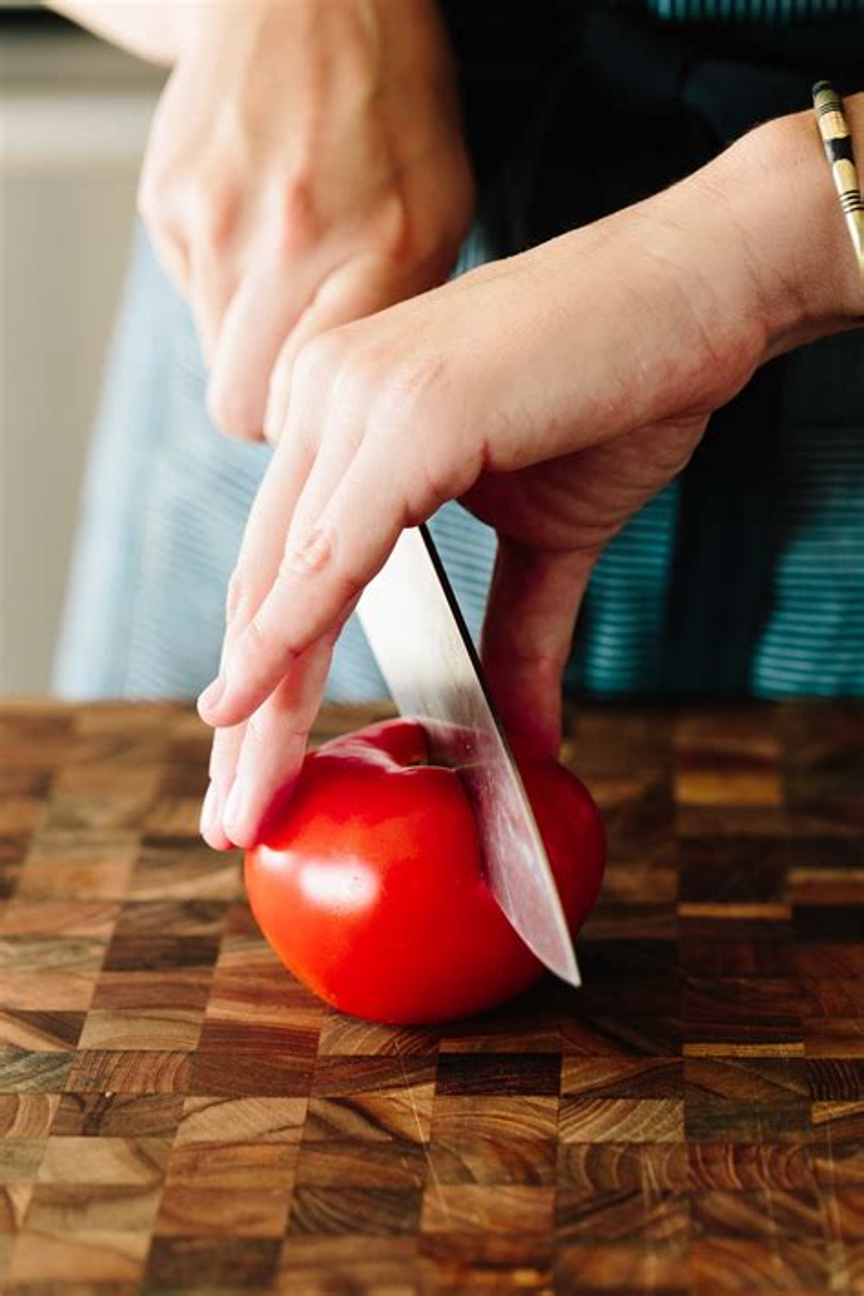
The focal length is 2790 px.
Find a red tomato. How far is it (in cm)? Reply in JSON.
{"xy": [407, 877], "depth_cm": 65.9}
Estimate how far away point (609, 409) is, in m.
0.642
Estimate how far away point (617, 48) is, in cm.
76.4
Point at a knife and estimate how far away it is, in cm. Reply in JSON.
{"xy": [463, 735], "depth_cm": 67.7}
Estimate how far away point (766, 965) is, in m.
0.699
